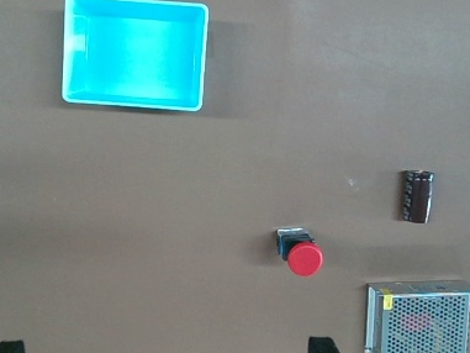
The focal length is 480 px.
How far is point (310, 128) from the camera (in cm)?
57.7
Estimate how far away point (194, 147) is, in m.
0.574
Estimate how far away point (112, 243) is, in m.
0.586
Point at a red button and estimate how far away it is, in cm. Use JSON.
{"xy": [304, 259], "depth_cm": 51.9}
